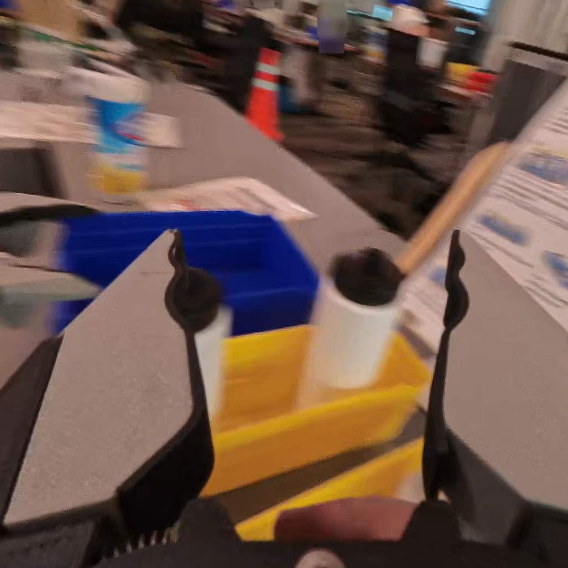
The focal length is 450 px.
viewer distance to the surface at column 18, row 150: 101 centimeters
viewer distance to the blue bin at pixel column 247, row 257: 71 centimeters
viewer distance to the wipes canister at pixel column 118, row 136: 79 centimeters
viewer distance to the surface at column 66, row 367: 9 centimeters
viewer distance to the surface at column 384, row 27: 304 centimeters
